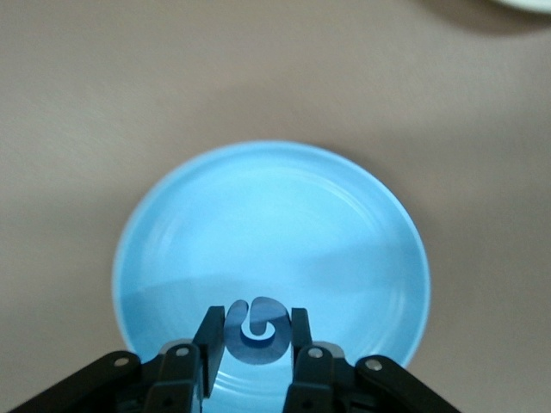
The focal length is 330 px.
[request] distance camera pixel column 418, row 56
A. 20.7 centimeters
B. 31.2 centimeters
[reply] A
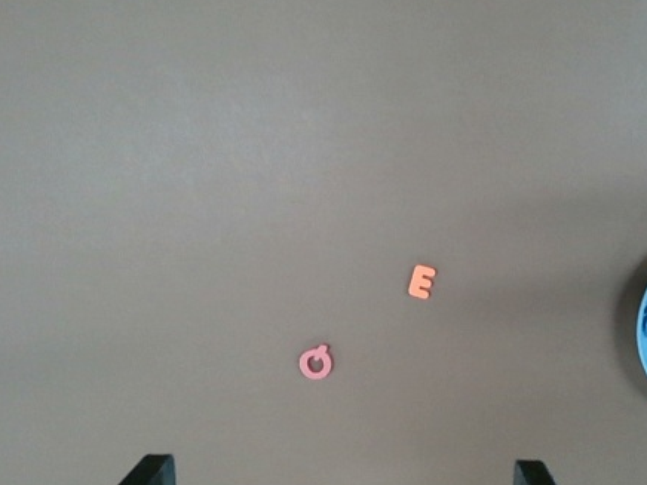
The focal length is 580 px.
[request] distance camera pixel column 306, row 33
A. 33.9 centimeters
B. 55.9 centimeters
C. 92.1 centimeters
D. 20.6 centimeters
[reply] B
